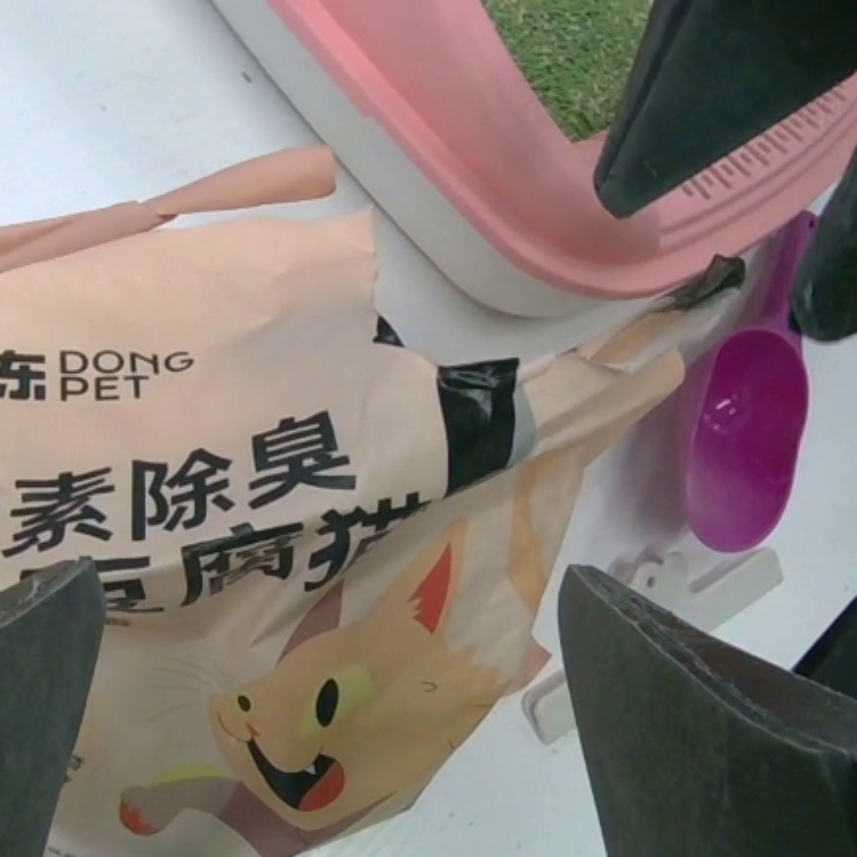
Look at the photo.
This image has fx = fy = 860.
Operator: Viewed in portrait after an anticlockwise quarter-turn, does the bag seen at 148,403 lie toward the top or bottom?
Robot: bottom
Operator: Bucketing x into two bins where bin 0 is the right half, which does the magenta scoop seen at 743,407 fall in, column 1 or column 0?
Robot: column 0
